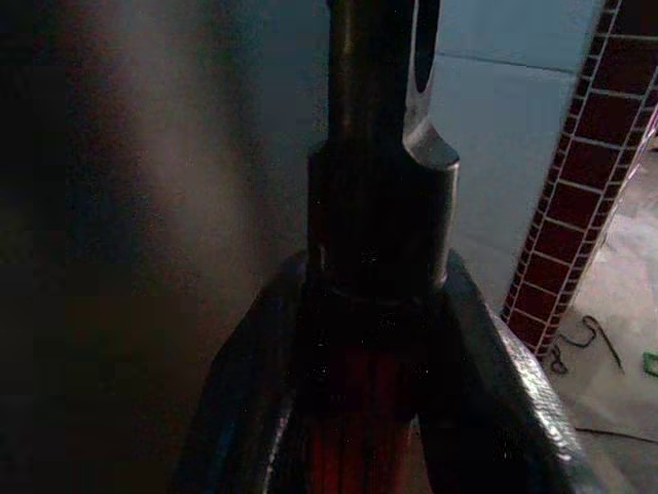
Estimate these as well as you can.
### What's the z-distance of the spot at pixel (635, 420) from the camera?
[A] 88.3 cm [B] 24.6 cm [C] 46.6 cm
A

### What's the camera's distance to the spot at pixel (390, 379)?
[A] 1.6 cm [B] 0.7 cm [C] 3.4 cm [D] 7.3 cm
D

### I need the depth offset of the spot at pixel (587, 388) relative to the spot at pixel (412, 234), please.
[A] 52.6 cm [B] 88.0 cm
B

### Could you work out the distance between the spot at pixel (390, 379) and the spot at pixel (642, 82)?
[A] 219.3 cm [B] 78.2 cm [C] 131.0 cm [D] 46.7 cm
D

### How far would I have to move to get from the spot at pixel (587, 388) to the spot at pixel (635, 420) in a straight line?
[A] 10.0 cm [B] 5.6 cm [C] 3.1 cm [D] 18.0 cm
A

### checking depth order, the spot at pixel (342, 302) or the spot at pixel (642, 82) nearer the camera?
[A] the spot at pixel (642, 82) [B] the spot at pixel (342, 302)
B

